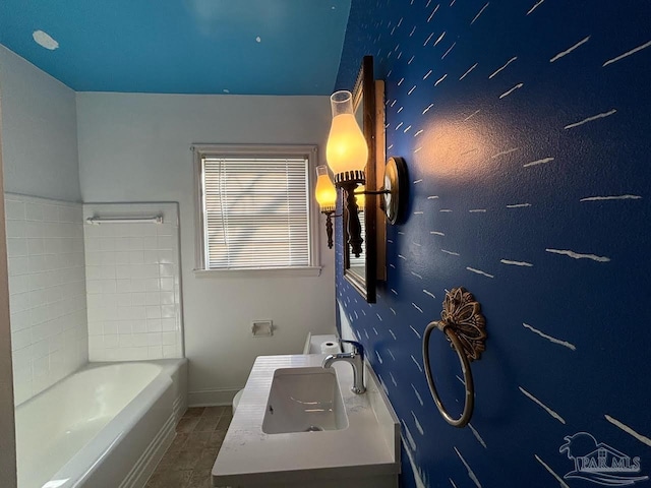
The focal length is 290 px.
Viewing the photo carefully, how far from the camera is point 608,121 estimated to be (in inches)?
9.6

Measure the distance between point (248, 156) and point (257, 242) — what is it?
0.70 metres

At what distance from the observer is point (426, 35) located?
59cm

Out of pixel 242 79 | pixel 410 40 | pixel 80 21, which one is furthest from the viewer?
pixel 242 79

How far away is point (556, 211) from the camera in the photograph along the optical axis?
0.30 metres

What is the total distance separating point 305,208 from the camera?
242 centimetres

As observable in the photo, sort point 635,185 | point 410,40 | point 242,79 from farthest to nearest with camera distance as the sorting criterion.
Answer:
point 242,79 → point 410,40 → point 635,185

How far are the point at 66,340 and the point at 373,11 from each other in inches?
107

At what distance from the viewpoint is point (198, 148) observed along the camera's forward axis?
2311mm

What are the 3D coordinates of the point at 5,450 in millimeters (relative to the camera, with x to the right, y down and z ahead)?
(-641, 415, 590)

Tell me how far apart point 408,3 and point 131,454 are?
221 cm

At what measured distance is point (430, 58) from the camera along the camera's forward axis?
0.58 meters

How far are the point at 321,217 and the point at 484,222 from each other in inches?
78.1

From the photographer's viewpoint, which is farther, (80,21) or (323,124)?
(323,124)

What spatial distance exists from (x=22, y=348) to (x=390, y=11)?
2.56 m

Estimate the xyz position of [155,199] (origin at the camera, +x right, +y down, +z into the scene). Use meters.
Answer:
(-1.33, -0.35, 2.30)

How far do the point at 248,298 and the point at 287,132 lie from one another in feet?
4.51

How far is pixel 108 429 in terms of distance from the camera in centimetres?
148

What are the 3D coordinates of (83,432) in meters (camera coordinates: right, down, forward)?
(-1.61, 1.25, 1.96)

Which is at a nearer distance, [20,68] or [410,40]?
[410,40]

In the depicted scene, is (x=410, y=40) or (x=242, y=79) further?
(x=242, y=79)

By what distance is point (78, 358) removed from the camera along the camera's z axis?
2199mm

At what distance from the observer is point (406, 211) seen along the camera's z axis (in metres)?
0.73
